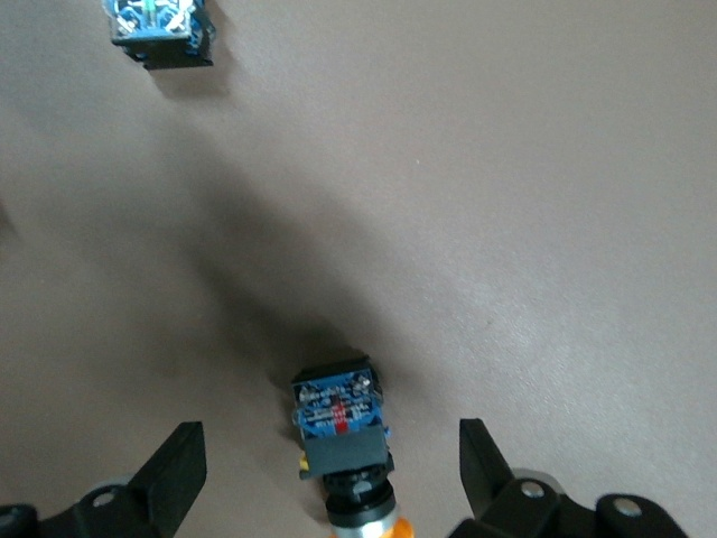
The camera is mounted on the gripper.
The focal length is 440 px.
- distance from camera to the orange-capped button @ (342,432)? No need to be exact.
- 7 inches
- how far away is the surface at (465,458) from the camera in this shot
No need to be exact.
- 6 inches
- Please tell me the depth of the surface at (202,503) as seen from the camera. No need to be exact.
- 8 inches
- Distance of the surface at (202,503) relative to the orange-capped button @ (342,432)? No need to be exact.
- 3 inches
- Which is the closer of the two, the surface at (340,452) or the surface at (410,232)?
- the surface at (340,452)
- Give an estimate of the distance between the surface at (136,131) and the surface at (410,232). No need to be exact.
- 5 inches
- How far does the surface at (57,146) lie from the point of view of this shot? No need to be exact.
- 8 inches
